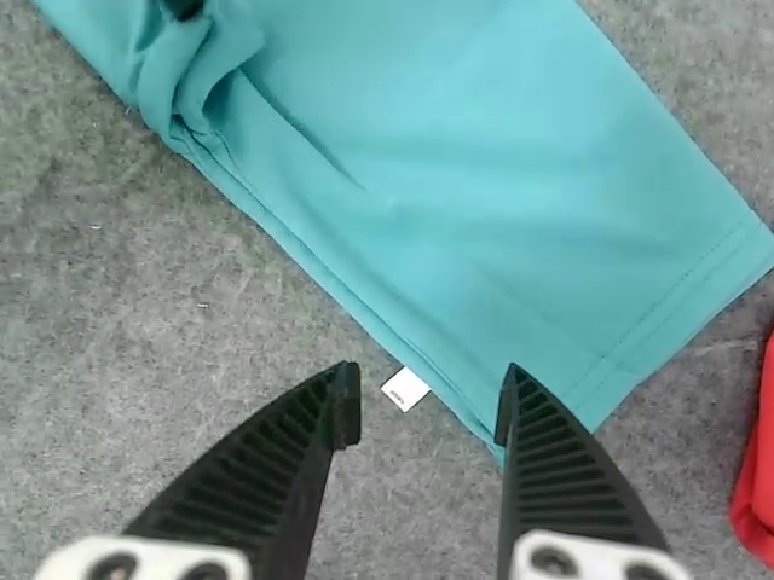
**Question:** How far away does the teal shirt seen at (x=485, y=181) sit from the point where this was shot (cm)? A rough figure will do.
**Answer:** ~21 centimetres

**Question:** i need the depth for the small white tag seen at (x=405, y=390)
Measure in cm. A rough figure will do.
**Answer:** ~22 centimetres

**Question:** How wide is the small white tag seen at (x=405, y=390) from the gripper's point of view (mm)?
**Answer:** ~14 millimetres

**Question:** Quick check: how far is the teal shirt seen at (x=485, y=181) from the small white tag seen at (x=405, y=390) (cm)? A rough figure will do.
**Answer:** ~9 centimetres

